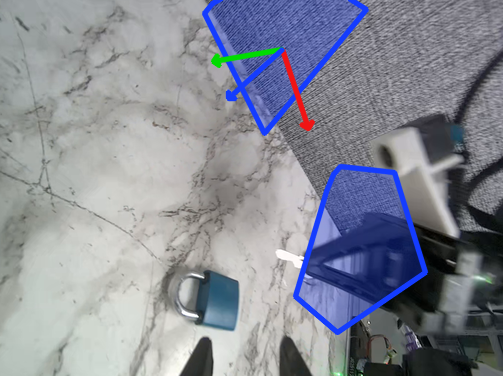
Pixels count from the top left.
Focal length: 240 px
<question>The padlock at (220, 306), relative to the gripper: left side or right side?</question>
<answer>left</answer>
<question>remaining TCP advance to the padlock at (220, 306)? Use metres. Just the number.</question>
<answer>0.100</answer>
